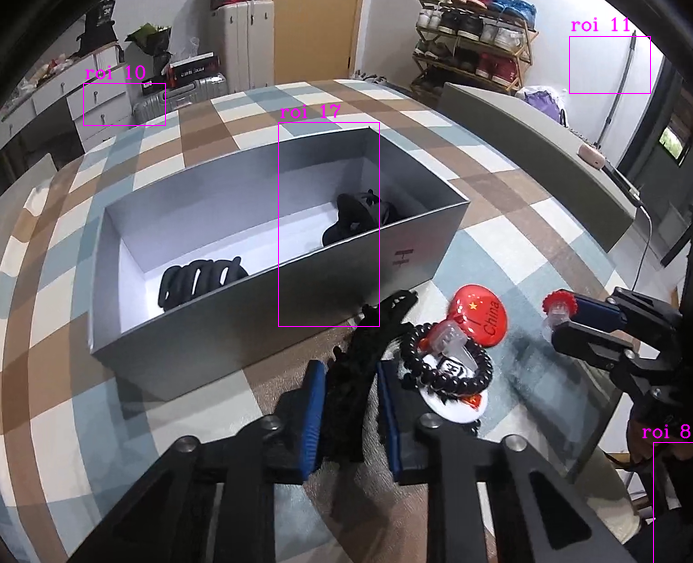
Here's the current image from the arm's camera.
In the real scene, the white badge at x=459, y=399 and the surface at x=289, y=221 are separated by 16 cm, point to point.
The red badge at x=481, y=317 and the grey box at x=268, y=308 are 12 cm apart.
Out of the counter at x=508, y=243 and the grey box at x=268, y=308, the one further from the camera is the counter.
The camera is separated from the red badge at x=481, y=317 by 16 cm.
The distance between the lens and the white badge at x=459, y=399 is 12 cm.
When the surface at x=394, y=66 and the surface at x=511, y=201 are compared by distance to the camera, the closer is the surface at x=511, y=201.
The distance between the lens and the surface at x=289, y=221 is 20 cm.
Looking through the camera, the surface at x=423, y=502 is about 10 cm away.
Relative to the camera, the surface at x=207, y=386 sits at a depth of 12 cm.
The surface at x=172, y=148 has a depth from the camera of 28 cm.
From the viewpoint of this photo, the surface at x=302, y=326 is 13 cm away.
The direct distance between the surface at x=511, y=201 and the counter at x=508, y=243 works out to 8 cm.
